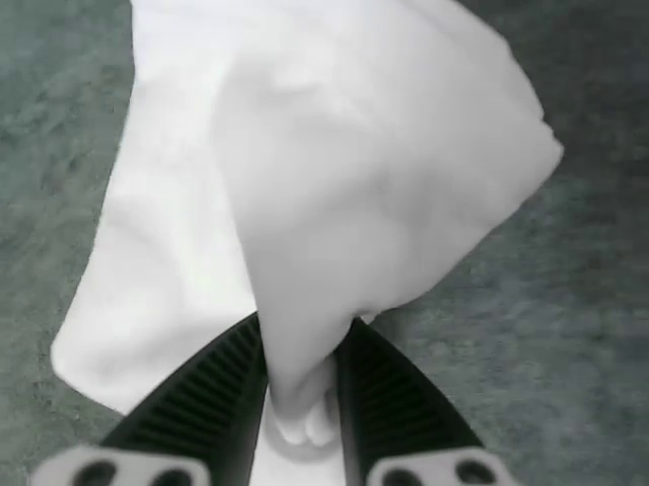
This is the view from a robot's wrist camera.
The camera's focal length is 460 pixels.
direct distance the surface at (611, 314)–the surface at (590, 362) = 2.1 centimetres
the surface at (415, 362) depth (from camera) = 18.8 centimetres
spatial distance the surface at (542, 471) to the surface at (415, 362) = 6.9 centimetres
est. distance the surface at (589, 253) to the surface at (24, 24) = 24.1 centimetres
